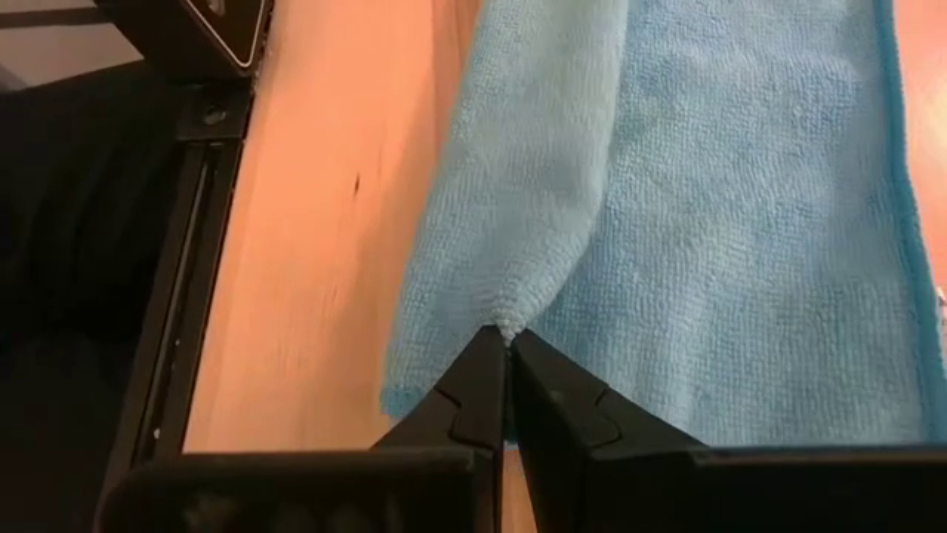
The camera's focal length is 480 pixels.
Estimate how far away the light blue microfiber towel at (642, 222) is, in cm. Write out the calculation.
True size ≈ 13.8 cm
Opposite edges: (423, 222), (916, 222)
Apparent size = 916 - 423 = 493 px
Distance = focal length × true size / apparent size = 480 × 13.8 / 493 = 13.4 cm
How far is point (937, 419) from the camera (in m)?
0.114
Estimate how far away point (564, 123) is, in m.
0.144
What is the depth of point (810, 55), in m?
0.160
